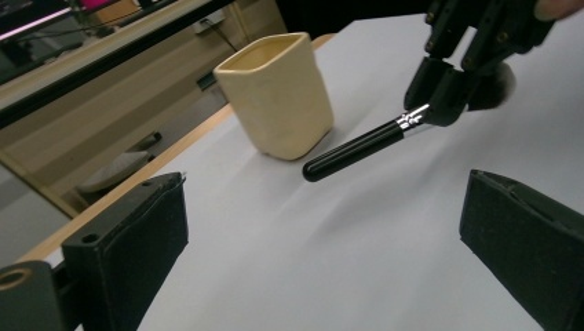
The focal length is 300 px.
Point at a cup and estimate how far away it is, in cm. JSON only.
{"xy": [276, 93], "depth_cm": 27.4}
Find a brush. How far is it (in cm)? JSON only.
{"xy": [358, 146], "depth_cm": 21.9}
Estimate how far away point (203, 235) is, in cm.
29.3
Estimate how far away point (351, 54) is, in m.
0.500
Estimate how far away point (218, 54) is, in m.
1.535
